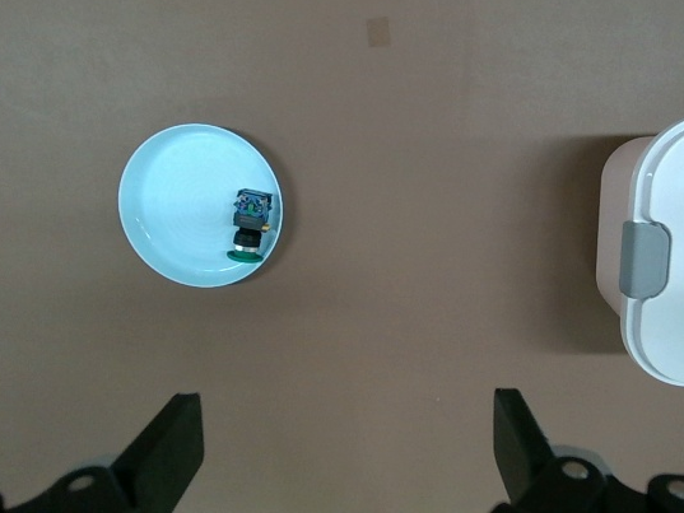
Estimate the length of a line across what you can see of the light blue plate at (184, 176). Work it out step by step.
Actual size ≈ 18.2 cm
Edges: (145, 260), (255, 150)
Size in the image = √((255 − 145)² + (260 − 150)²) = 156 px
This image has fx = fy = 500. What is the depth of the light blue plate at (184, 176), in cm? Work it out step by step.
Depth = focal length × actual size ÷ size in the image = 500 × 18.2 ÷ 156 = 58.3 cm
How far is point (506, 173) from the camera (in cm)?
55.0
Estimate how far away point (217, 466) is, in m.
0.624
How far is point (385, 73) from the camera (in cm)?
53.4
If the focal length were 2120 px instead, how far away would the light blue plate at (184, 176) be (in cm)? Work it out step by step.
Depth = focal length × actual size ÷ size in the image = 2120 × 18.2 ÷ 156 = 247.3 cm
